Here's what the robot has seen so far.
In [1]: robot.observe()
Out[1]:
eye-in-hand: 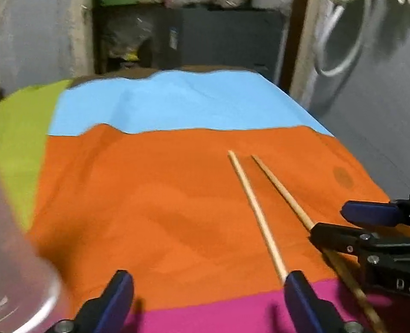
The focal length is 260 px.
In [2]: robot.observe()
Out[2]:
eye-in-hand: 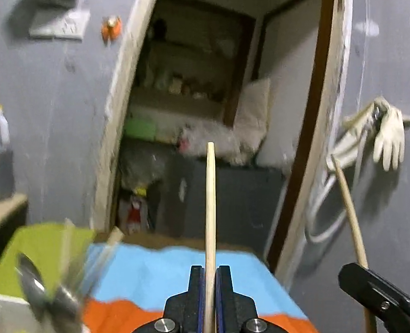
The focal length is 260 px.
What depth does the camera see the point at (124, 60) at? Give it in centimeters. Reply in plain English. The point at (124, 60) sits 67.7 cm from the camera.
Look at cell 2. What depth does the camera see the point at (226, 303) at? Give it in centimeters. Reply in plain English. From the lens, the point at (226, 303) is about 8.7 cm away.
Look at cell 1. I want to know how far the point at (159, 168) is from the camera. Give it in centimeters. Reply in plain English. From the look of it, the point at (159, 168) is 23.1 cm from the camera.
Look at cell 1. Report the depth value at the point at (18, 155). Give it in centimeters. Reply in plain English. The camera's distance to the point at (18, 155) comes out to 22.2 cm.
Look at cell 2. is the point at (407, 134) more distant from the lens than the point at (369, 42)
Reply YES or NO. NO.
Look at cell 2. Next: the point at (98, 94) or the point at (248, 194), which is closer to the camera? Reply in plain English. Measured from the camera, the closer of the point at (98, 94) and the point at (248, 194) is the point at (98, 94).
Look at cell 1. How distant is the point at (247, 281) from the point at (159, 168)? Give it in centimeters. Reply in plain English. The vector from the point at (159, 168) to the point at (247, 281) has a length of 12.6 cm.
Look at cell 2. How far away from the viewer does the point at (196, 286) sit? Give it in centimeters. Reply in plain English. The estimated depth of the point at (196, 286) from the camera is 9.8 cm.
